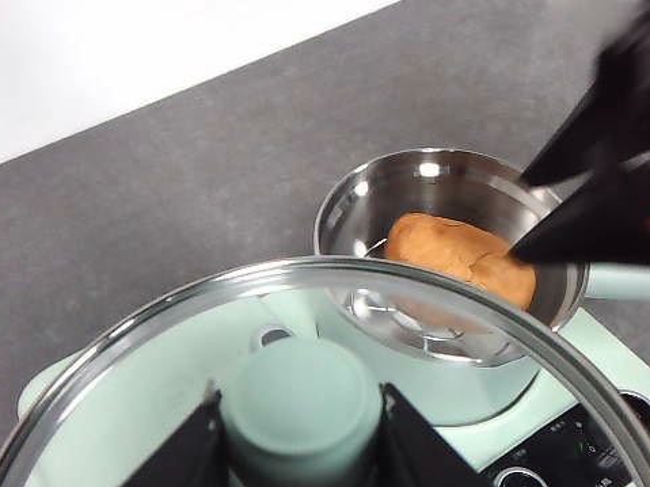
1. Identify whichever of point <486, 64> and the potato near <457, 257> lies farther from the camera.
That's point <486, 64>.
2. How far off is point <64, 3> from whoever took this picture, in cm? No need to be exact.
55cm, roughly.
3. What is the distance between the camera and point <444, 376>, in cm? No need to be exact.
Estimated at 33cm.
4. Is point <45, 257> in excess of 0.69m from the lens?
no
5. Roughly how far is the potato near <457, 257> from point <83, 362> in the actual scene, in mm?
It's about 253mm.
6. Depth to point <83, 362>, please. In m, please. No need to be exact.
About 0.16m.
